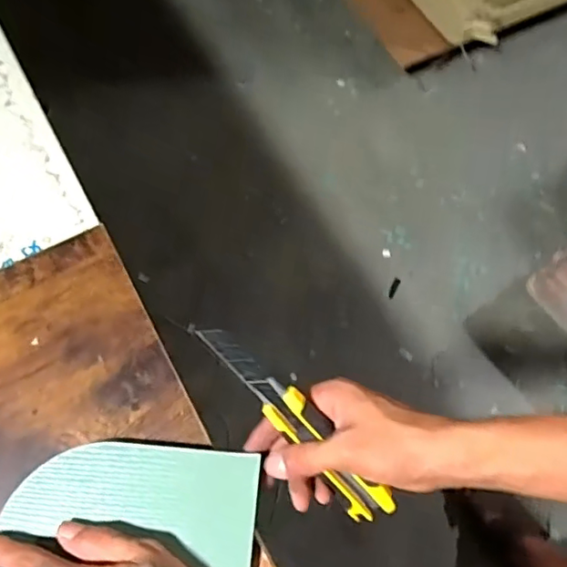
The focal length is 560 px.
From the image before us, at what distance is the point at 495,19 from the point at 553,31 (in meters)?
0.368

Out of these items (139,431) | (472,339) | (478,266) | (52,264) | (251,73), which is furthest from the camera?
(251,73)

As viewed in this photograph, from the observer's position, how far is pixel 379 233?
140.4 centimetres

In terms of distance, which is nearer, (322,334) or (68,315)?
(68,315)

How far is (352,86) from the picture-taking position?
1.621 meters

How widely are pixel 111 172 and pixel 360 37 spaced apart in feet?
3.023

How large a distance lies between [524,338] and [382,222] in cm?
43.3

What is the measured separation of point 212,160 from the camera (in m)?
1.371

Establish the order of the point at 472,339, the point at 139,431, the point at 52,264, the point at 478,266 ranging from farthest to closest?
the point at 478,266 > the point at 472,339 > the point at 52,264 > the point at 139,431

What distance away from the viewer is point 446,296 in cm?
132.0

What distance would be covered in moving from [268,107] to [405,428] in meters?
1.442

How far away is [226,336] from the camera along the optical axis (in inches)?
50.01

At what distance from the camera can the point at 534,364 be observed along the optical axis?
4.186 feet

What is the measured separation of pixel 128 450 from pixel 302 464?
4.85 inches

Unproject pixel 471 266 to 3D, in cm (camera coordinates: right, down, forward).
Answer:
(48.7, -4.4, 144.3)

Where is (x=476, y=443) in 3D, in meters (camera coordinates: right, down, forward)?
(0.126, 0.104, 0.363)

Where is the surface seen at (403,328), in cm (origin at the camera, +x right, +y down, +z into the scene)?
(28.3, 10.7, 131.7)

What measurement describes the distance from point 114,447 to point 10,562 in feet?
0.296

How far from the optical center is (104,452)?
393 mm

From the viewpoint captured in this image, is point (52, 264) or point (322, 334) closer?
point (52, 264)

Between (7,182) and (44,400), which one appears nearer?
(44,400)

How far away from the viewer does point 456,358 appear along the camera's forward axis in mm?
1289

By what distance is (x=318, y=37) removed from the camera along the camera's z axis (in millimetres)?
1757
